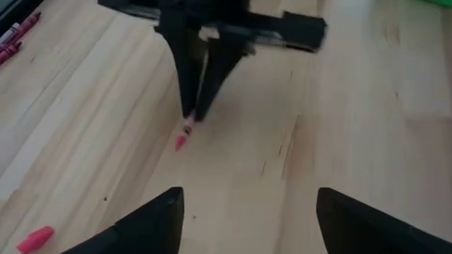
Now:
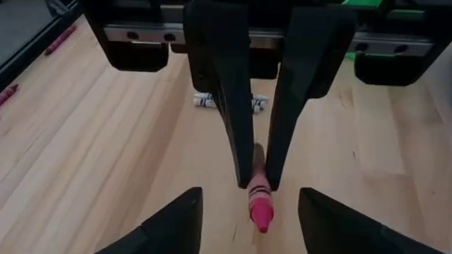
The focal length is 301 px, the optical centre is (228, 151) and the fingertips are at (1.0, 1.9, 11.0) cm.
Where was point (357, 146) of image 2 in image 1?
[400, 86]
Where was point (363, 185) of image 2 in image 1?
[404, 127]
